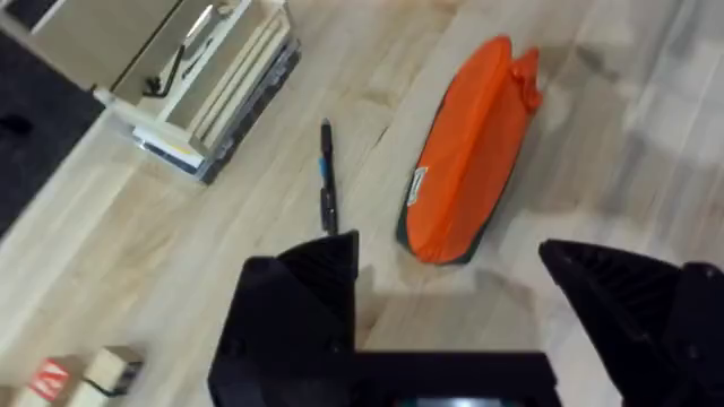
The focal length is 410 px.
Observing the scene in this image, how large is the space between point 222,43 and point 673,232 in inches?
18.22

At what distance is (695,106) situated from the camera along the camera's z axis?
0.40 metres

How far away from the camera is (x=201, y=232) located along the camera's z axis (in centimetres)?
43.8

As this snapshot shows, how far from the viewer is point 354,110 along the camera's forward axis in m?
0.45

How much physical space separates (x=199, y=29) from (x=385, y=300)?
0.35 meters

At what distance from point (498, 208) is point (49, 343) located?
19.04 inches

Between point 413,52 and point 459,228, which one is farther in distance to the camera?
point 413,52

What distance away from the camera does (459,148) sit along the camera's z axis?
1.072ft

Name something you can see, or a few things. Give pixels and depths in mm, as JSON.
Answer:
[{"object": "pen", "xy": [328, 175], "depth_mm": 427}, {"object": "bag", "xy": [470, 153], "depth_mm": 327}]

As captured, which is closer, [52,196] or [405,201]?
[405,201]

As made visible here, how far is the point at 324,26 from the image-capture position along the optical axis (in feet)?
1.57

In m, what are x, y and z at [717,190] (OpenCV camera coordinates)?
(0.330, -0.016, 0.379)

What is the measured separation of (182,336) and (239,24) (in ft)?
1.06

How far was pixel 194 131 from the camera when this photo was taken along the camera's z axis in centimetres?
40.2

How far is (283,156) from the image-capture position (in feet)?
1.46

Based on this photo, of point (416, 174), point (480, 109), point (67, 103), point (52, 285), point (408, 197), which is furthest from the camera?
point (67, 103)

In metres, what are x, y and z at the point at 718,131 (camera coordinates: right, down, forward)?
(0.343, -0.073, 0.392)

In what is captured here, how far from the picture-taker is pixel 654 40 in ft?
1.39
